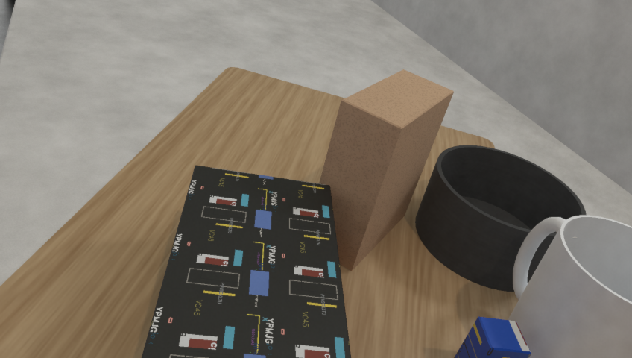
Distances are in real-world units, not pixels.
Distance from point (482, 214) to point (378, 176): 92 millimetres
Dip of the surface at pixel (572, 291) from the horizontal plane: 89°
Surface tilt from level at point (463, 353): 90°
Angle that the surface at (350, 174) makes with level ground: 90°
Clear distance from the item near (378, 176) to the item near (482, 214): 9 millimetres
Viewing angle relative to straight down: 57°
